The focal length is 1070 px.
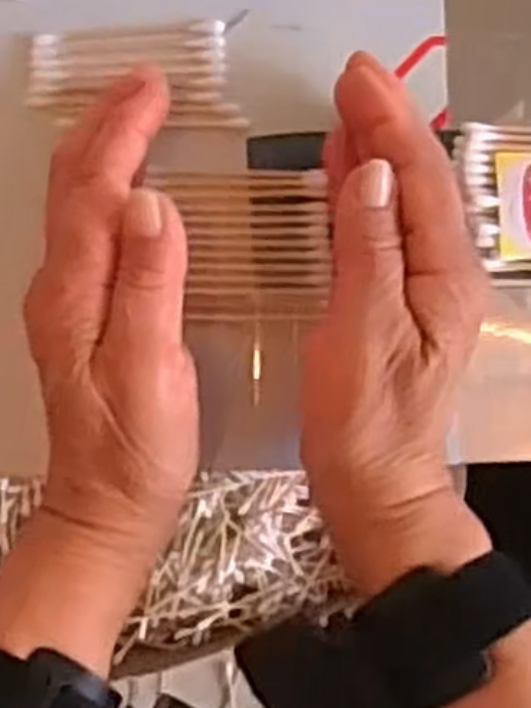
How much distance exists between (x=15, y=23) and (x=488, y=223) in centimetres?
19.1

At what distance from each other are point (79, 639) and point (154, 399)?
7.1cm

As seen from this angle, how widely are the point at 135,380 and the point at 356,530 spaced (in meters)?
0.080

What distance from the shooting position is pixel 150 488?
1.074ft

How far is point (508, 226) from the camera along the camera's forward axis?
38.9 centimetres

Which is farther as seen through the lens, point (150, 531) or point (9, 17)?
point (9, 17)

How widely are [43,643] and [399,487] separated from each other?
11.0cm

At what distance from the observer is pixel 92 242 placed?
1.077 feet

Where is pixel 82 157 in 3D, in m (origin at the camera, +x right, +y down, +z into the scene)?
(-0.060, -0.064, 0.345)

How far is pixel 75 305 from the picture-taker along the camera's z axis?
0.322 metres

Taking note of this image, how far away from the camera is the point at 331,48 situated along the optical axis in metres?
0.395

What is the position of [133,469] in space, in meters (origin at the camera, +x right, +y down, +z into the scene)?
(-0.039, 0.033, 0.323)

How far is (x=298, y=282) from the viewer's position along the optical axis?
15.44 inches

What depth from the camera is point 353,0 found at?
395mm

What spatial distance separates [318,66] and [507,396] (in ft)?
0.465

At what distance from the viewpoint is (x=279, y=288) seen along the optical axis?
15.49 inches

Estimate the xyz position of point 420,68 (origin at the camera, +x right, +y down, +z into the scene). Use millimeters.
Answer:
(59, -108, 396)

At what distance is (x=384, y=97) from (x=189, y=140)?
0.263 ft

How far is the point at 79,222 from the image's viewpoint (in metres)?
0.332
